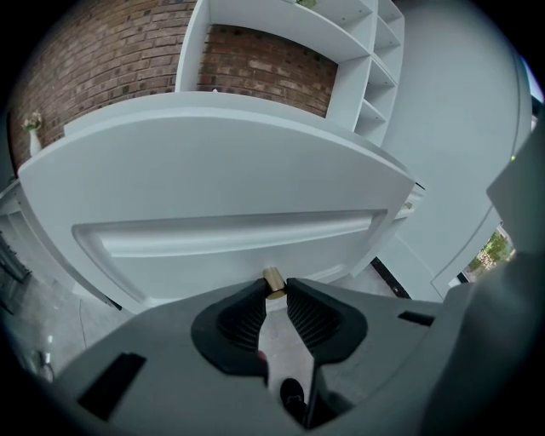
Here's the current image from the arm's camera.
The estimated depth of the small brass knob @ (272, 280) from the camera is 0.103 m.
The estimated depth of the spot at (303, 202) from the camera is 0.090 m.
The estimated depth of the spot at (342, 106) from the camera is 0.499 m.
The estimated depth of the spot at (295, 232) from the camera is 0.106 m.
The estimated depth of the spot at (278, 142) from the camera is 0.063 m.
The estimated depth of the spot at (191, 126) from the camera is 0.046 m.
